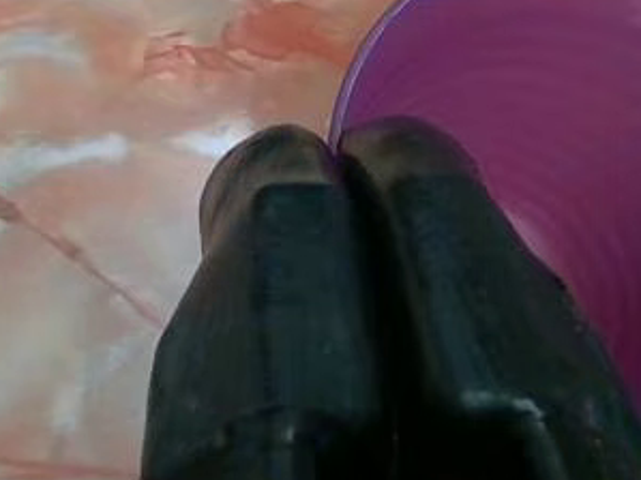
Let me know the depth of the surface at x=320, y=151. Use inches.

About 3.6 in

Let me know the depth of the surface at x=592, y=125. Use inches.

About 6.2 in

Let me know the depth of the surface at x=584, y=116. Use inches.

About 6.1 in

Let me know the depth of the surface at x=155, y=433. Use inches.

About 2.6 in

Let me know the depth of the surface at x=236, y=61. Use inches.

About 9.2 in

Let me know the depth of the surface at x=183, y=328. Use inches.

About 2.8 in

